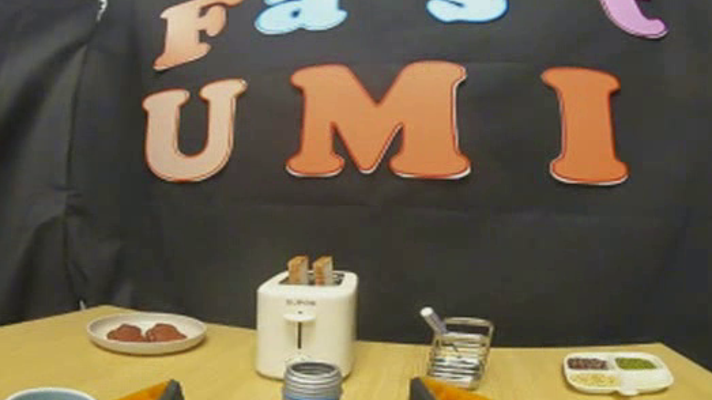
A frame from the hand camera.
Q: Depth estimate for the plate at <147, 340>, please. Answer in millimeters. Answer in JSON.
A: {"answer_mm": 680}
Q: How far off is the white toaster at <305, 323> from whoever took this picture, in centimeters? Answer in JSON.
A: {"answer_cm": 57.3}
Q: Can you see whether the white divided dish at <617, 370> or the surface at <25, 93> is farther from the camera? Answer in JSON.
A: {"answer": "surface at <25, 93>"}
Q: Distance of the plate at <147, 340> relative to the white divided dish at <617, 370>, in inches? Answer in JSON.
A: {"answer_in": 31.0}
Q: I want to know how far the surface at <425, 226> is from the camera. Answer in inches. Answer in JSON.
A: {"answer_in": 33.9}
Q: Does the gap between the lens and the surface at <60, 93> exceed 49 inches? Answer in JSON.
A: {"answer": false}
